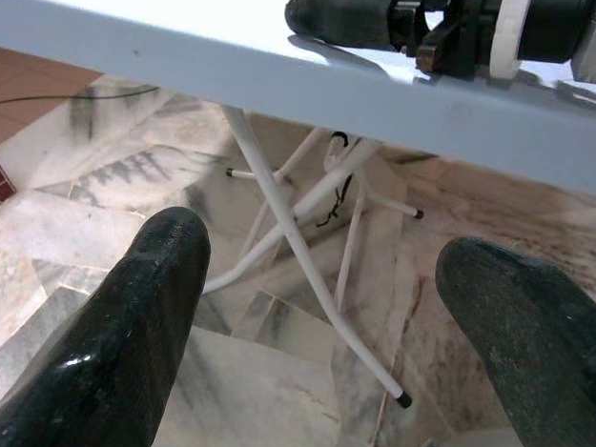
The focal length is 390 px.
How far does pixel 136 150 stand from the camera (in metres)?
1.224

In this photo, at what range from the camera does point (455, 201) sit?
3.895 feet

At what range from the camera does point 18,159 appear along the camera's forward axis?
3.803 ft

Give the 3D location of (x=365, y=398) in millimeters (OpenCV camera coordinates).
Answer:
(145, 375, 823)

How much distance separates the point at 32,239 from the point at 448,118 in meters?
1.089

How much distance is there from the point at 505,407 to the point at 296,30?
0.205m

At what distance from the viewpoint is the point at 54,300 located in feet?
2.912

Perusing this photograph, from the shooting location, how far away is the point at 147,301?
0.214 feet

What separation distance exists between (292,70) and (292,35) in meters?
0.022

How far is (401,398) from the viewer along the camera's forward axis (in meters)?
0.816

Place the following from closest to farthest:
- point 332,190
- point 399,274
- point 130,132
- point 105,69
point 105,69 → point 332,190 → point 399,274 → point 130,132

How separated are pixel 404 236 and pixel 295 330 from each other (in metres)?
0.420

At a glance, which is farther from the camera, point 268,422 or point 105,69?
point 268,422

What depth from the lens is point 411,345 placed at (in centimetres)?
89.4

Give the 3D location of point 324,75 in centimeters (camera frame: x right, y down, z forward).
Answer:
(1.4, -7.9, 20.5)

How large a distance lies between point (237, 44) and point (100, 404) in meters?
0.197

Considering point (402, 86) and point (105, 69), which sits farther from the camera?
point (105, 69)

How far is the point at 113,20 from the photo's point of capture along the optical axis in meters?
0.220

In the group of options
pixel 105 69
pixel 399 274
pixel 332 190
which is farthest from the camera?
pixel 399 274

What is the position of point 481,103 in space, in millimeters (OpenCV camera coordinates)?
(91, -60, 190)

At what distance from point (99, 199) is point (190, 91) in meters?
0.971

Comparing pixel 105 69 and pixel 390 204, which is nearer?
pixel 105 69

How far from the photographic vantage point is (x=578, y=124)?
0.183 m
